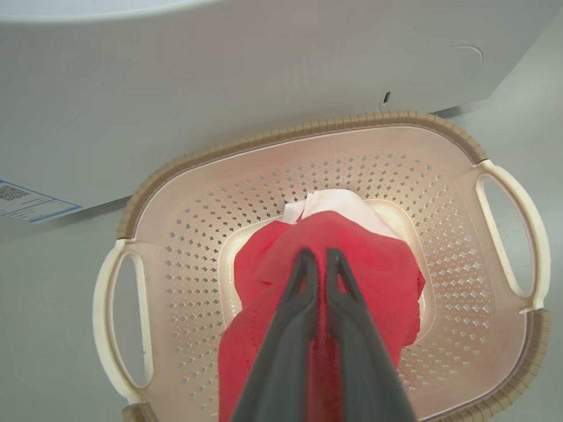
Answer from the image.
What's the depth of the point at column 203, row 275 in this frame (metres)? 0.298
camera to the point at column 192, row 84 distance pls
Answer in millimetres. 226
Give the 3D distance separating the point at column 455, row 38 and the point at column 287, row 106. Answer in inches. 6.4
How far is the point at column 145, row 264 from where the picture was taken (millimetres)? 231
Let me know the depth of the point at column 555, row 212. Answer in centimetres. 35.6
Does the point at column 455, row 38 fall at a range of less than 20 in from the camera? yes
